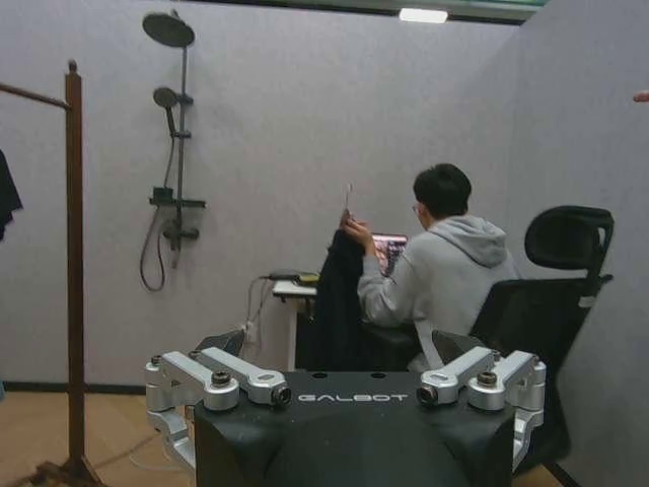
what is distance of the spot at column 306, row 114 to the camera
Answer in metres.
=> That's 2.187 metres.
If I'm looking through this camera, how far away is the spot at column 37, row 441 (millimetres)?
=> Looks like 1810 millimetres.
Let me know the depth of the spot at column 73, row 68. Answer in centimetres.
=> The camera is 128.8 centimetres from the spot at column 73, row 68.
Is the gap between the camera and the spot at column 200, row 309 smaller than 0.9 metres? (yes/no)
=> no
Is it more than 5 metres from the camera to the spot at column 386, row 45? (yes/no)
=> no
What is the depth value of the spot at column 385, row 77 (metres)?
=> The camera is 2.184 metres from the spot at column 385, row 77.
